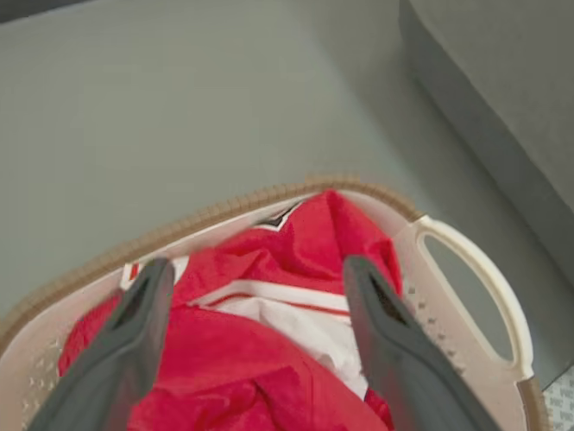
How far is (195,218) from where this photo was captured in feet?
0.847

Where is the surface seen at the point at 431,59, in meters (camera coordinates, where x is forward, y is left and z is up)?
(0.455, -0.148, 0.162)

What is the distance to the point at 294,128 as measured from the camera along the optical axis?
489 mm

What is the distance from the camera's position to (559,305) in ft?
1.531

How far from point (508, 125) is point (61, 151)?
430 mm

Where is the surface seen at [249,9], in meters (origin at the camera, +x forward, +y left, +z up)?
(0.548, 0.048, 0.265)

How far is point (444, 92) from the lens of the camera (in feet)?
1.528

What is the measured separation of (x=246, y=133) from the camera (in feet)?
1.549

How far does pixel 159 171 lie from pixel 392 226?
0.810 ft

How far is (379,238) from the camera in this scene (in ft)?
0.957

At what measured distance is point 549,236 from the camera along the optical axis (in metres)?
0.423

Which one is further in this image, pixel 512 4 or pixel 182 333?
pixel 512 4

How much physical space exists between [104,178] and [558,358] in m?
0.500

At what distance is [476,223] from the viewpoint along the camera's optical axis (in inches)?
19.21

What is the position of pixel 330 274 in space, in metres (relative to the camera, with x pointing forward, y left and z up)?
(0.286, -0.029, -0.040)

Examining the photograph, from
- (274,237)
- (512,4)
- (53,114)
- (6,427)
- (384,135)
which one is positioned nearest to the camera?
(6,427)

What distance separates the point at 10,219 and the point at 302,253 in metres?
0.287

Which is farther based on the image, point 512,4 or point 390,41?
point 390,41

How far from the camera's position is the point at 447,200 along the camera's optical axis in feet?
1.616

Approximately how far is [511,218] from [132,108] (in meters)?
0.441

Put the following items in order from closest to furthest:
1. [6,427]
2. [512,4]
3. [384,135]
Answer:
[6,427] < [512,4] < [384,135]

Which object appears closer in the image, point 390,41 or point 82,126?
point 82,126

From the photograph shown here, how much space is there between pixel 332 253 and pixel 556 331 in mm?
313
